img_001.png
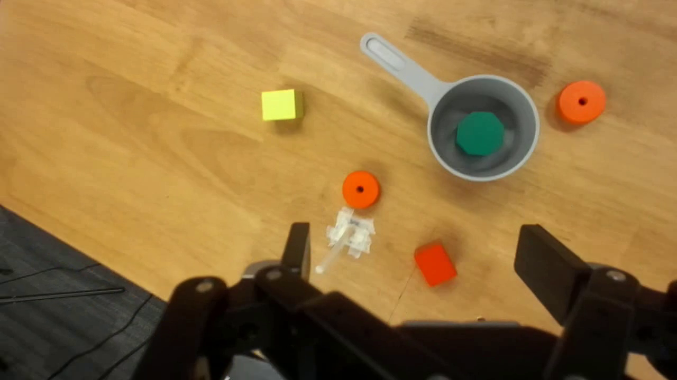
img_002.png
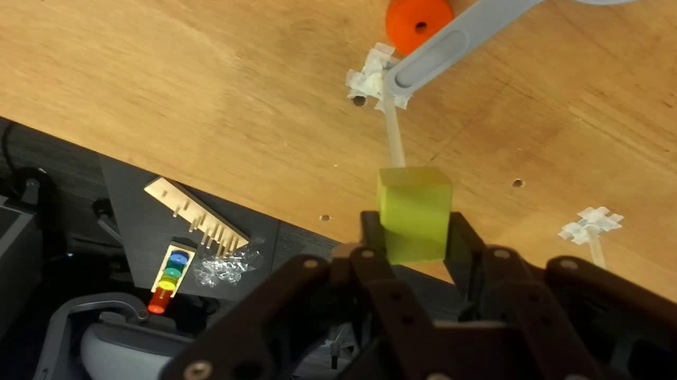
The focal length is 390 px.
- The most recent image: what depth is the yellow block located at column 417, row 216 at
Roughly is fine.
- roughly 6 inches
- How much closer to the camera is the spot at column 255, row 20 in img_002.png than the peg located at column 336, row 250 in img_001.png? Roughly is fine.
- 4 inches
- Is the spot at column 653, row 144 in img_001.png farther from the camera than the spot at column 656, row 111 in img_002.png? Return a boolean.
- true
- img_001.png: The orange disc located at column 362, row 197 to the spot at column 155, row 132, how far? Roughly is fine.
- roughly 10 inches
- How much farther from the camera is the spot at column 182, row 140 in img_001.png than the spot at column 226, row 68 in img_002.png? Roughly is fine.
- 7 inches
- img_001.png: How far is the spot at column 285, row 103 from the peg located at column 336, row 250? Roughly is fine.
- roughly 6 inches
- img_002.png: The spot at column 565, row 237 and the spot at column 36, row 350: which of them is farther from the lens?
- the spot at column 36, row 350
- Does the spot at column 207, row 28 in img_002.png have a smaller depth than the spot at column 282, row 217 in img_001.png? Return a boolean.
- true
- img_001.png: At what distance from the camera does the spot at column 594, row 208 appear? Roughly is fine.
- roughly 14 inches
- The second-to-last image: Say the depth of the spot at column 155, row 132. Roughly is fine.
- roughly 17 inches
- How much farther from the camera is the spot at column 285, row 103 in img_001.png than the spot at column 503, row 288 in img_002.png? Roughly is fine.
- 11 inches
